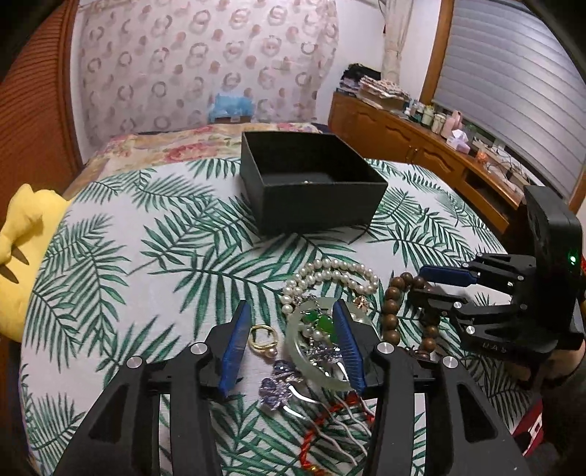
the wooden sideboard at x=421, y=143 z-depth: 115.6 cm
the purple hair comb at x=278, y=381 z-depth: 11.9 cm
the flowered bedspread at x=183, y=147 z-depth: 97.1 cm
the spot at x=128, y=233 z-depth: 18.4 cm
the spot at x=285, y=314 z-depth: 15.8 cm
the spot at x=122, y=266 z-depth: 15.9 cm
